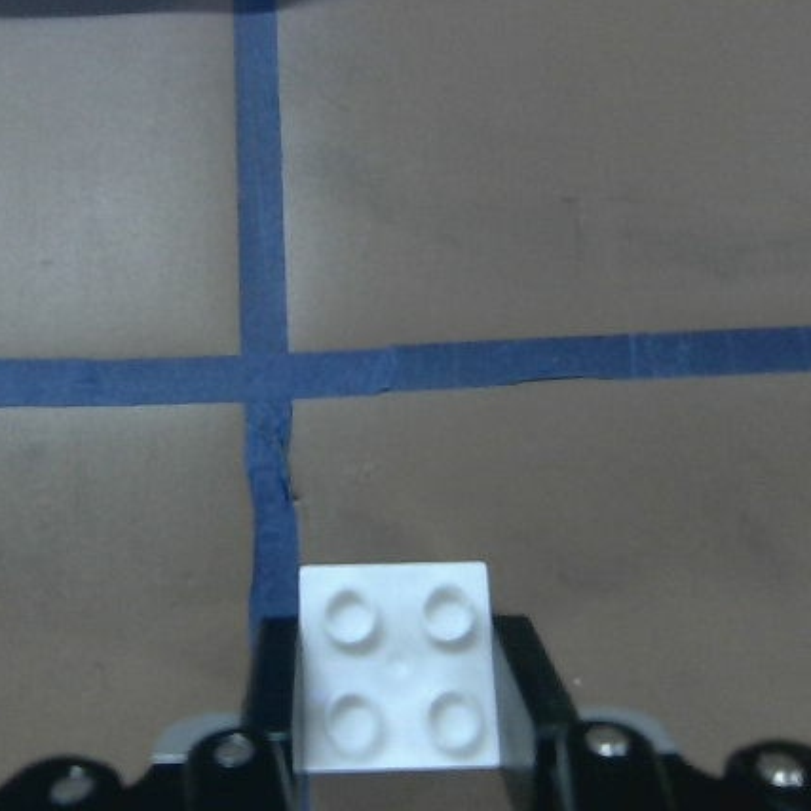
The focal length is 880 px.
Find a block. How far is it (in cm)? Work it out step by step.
Location: (394, 635)
Edges: (391, 565), (397, 768)
Apparent span = sqrt((397 - 391)**2 + (768 - 565)**2) = 203 px
Actual span ~ 3.1 cm
Distance = focal length * actual span / apparent span = 880 * 3.1 / 203 = 13.4 cm
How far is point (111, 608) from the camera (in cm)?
17.0
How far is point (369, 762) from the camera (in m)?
0.137
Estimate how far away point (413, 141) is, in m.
0.200
